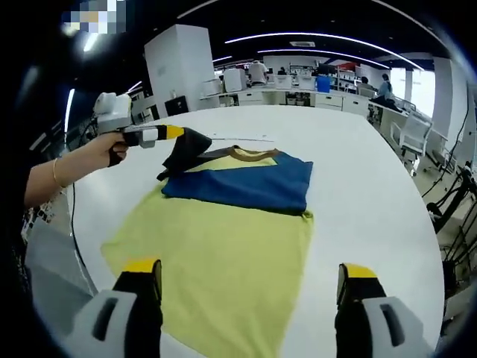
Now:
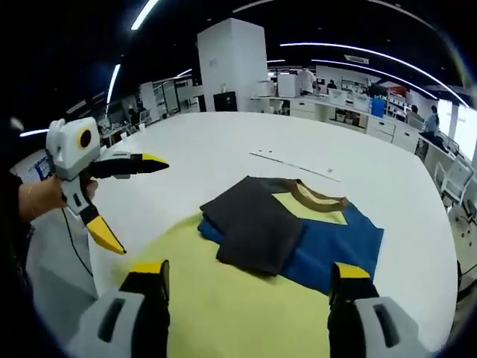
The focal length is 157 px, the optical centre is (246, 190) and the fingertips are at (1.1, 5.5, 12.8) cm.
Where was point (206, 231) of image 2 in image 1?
[168, 191]
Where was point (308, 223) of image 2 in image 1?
[244, 169]
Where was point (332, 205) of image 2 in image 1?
[262, 155]
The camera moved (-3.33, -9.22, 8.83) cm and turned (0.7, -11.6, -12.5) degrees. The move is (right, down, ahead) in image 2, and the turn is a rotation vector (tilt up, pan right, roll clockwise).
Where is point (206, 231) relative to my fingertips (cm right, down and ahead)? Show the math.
Same point in image 1: (168, 191)
Lens distortion: small
With the camera's turn undone = (168, 191) rotated by (-0.7, 11.6, 12.5) degrees = (206, 180)
Disparity in y = 180 - 231 = -51 px
Pixels from centre = 180 - 190 = -10 px
Depth = (focal length × move down - pixels from centre × move ahead) / disparity = (157 × (-9.22) - (-10) × 8.83) / (-51) = (-1447.54 - (-88.3)) / (-51) = -1359.24 / (-51) = 26.7 cm
Right of the camera ≈ -7.2 cm
Down from the camera ≈ 7.3 cm
Offset = (right, down, depth) - fingertips = (-7.2, 7.3, 26.7) - (1.1, 5.5, 12.8) = (-8.3, 1.8, 13.9) cm
Would the fingertips close on that exact spot? no
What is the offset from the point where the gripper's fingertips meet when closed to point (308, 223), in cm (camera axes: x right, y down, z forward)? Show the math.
Same point in image 1: (244, 169)
Lens distortion: small
With the camera's turn undone = (244, 169) rotated by (-0.7, 11.6, 12.5) degrees = (280, 174)
Disparity in y = 174 - 223 = -49 px
Pixels from centre = 174 - 190 = -16 px
Depth = (focal length × move down - pixels from centre × move ahead) / disparity = (157 × (-9.22) - (-16) × 8.83) / (-49) = (-1447.54 - (-141.28)) / (-49) = -1306.26 / (-49) = 26.7 cm
Right of the camera ≈ 11.3 cm
Down from the camera ≈ 6.0 cm
Offset = (right, down, depth) - fingertips = (11.3, 6.0, 26.7) - (1.1, 5.5, 12.8) = (10.2, 0.5, 13.9) cm
Would the fingertips close on that exact spot? no
